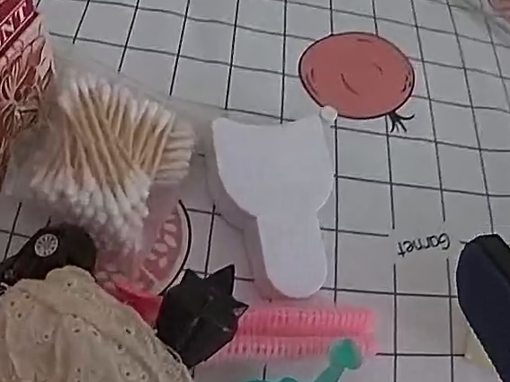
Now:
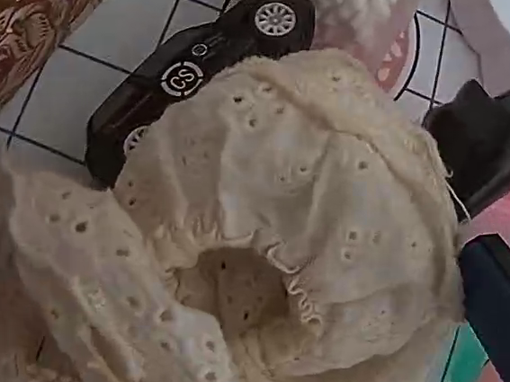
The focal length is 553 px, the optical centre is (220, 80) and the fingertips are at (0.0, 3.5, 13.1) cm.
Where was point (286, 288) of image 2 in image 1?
out of view
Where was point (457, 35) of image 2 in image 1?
[221, 219]
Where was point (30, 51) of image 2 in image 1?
out of view
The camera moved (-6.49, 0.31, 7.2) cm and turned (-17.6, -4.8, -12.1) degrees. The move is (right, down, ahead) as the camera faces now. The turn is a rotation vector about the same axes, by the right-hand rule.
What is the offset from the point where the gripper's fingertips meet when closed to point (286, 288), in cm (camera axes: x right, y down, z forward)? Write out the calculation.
Match in image 1: out of view, so can't triangulate
Estimated depth: about 9.3 cm
Right of the camera: about 1.2 cm
Down from the camera: about 3.7 cm
From the fingertips = (right, down, depth) - fingertips = (1.2, 3.7, 9.3) - (0.0, 3.5, 13.1) = (1.2, 0.2, -3.8) cm
Would the fingertips close on that exact spot? maybe
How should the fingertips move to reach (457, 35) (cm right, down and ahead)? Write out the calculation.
Match in image 1: (221, 219)
Lens distortion: too large to triangulate
Estimated depth: about 17.8 cm
Right of the camera: about 8.2 cm
Down from the camera: about -1.5 cm
From the fingertips = (right, down, depth) - fingertips = (8.2, -1.5, 17.8) - (0.0, 3.5, 13.1) = (8.2, -5.0, 4.7) cm
Would the fingertips close on that exact spot? no
